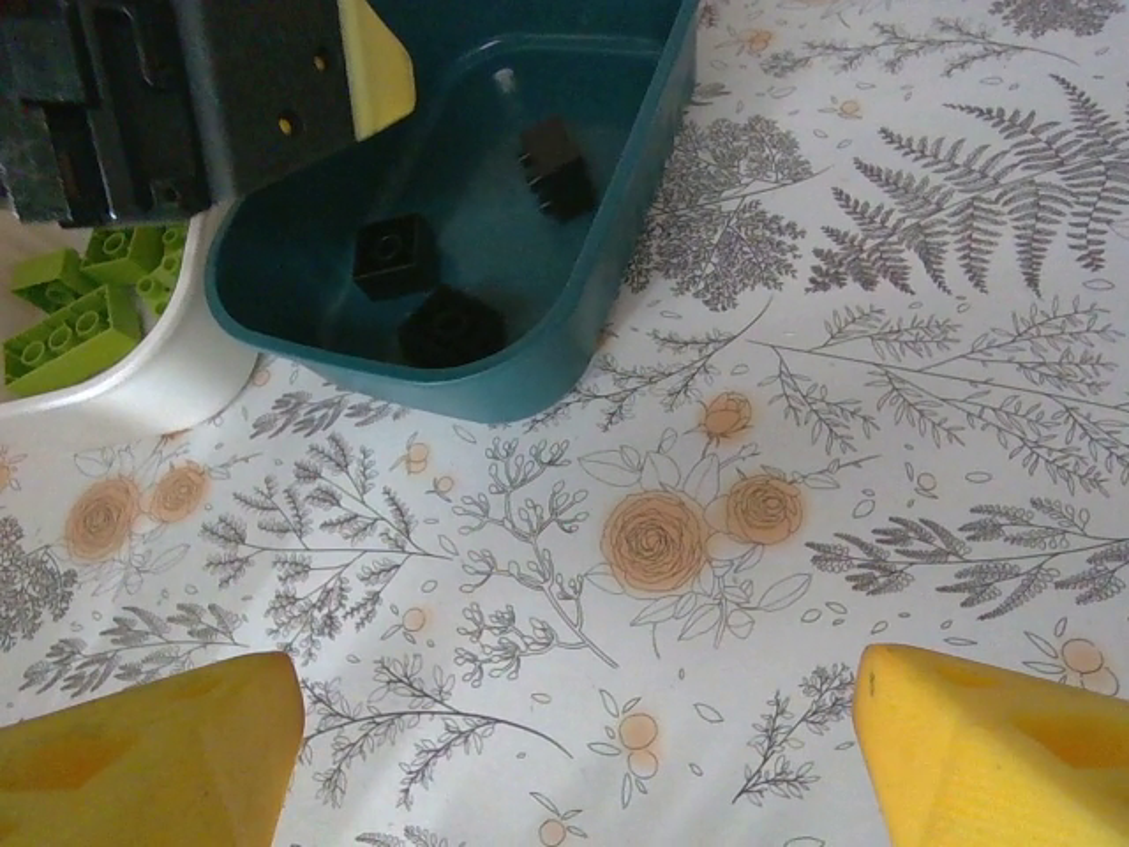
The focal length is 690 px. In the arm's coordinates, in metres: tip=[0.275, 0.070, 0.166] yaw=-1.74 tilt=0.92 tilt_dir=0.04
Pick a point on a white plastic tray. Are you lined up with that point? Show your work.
White plastic tray: at (186, 369)
Spot straight below the gripper: (695, 729)
Gap right in the picture ~ -0.196 m
Gap up in the picture ~ 0.141 m
Picture right, in the arm's axes = (cos(yaw), sin(yaw)) = (cos(-1.74), sin(-1.74)) = (-0.168, -0.986)
Picture up, in the arm's axes = (-sin(yaw), cos(yaw)) = (0.986, -0.168)
Move = gap right * picture right + gap up * picture up = -0.196 * (-0.168, -0.986) + 0.141 * (0.986, -0.168) = (0.172, 0.170) m
Target = tip + move = (0.275, 0.070) + (0.172, 0.170) = (0.447, 0.240) m
Length of the move = sqrt(0.172**2 + 0.170**2) = 0.242 m
Lined up (within 0.02 m)? 0.242 >= 0.02, so no
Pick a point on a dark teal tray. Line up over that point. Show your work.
Dark teal tray: at (503, 66)
Spot straight below the gripper: (695, 729)
Gap right in the picture ~ -0.071 m
Gap up in the picture ~ 0.330 m
Picture right, in the arm's axes = (cos(yaw), sin(yaw)) = (cos(-1.74), sin(-1.74)) = (-0.168, -0.986)
Picture up, in the arm's axes = (-sin(yaw), cos(yaw)) = (0.986, -0.168)
Move = gap right * picture right + gap up * picture up = -0.071 * (-0.168, -0.986) + 0.330 * (0.986, -0.168) = (0.337, 0.015) m
Target = tip + move = (0.275, 0.070) + (0.337, 0.015) = (0.612, 0.085) m
Length of the move = sqrt(0.337**2 + 0.015**2) = 0.337 m
Lined up before moving (within 0.02 m)? 0.337 >= 0.02, so no
